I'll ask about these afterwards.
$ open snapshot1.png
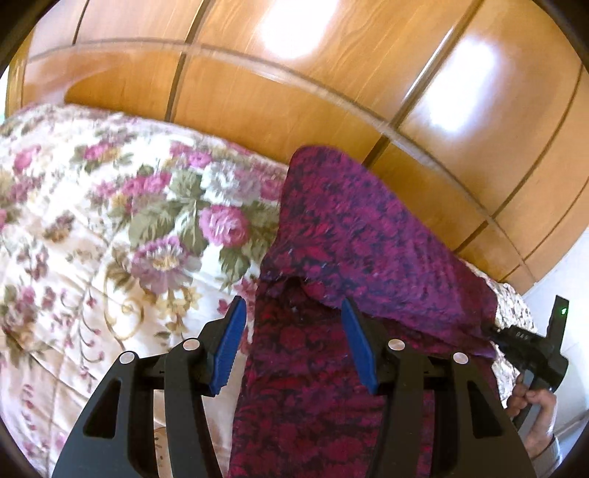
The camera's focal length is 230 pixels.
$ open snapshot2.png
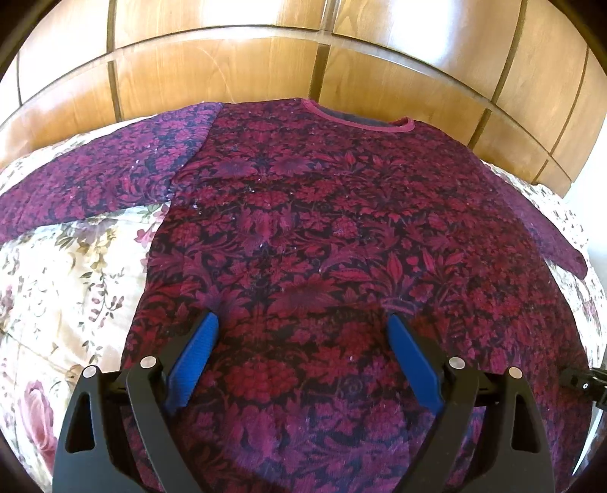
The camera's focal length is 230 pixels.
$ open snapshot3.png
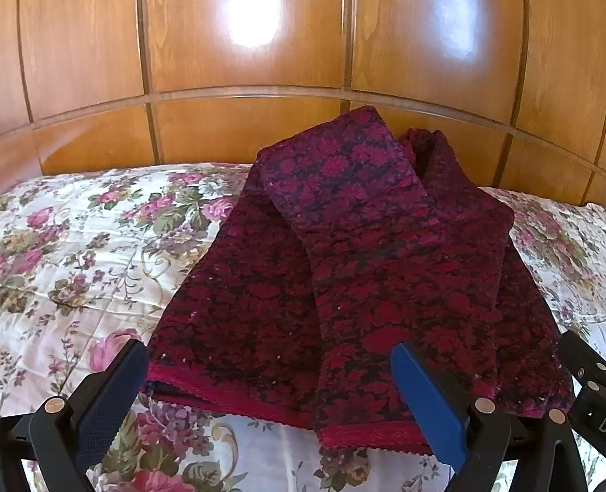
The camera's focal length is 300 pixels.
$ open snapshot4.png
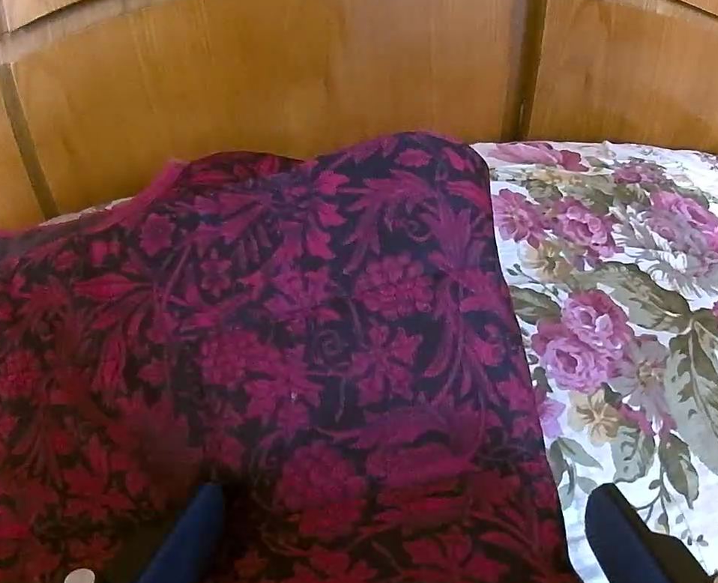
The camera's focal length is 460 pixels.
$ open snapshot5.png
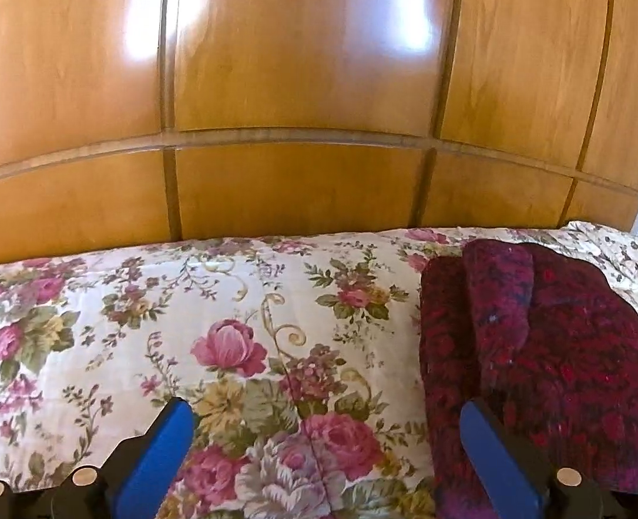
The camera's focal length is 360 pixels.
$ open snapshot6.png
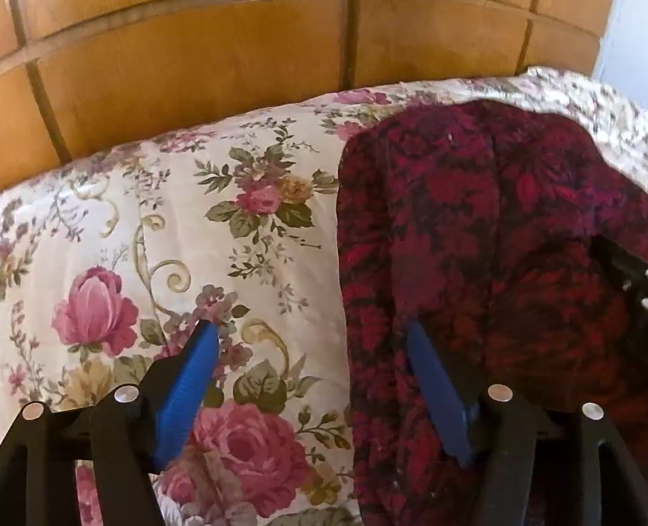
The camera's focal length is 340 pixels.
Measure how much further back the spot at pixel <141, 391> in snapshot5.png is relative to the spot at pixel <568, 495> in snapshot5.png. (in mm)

~206mm

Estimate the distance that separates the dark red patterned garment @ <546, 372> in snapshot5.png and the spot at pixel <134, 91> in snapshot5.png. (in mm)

~520mm

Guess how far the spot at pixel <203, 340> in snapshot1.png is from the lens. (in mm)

~78mm

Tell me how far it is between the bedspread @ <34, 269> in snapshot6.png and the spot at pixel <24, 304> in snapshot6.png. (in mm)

~31mm

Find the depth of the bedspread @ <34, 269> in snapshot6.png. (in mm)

~196mm

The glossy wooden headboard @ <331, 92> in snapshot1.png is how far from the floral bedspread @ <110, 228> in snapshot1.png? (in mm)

~359mm

